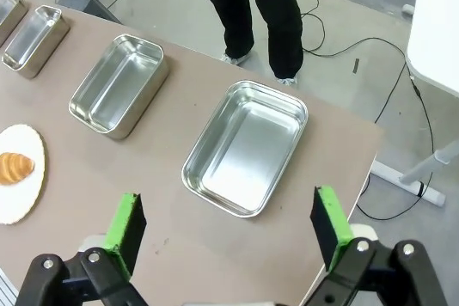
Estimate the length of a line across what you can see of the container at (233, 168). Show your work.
Real size ≈ 13.0 cm
Edge pixels: (207, 125), (285, 167)
Size in pixels = √((285 − 207)² + (167 − 125)²) = 89 px
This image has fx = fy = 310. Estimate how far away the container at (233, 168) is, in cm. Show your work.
Distance from the camera = focal length × real size / size in pixels = 310 × 13.0 / 89 = 45.3 cm
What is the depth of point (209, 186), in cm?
46.5
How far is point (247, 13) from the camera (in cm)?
129.3
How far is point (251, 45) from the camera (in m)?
1.526
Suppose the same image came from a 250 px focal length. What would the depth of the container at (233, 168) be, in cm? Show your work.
Distance from the camera = focal length × real size / size in pixels = 250 × 13.0 / 89 = 36.5 cm
